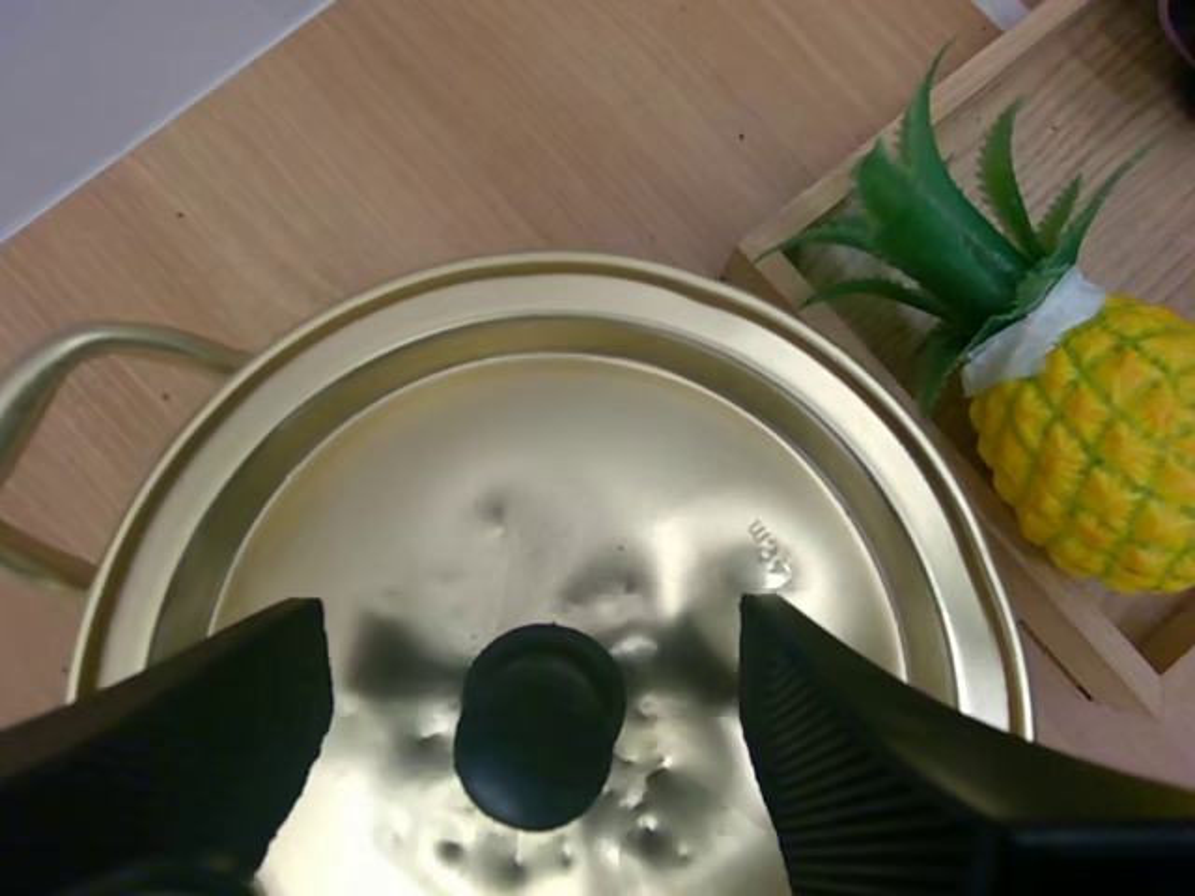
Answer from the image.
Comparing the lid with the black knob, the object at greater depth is the lid.
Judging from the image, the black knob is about 34 millimetres long.
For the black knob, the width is 23 millimetres.
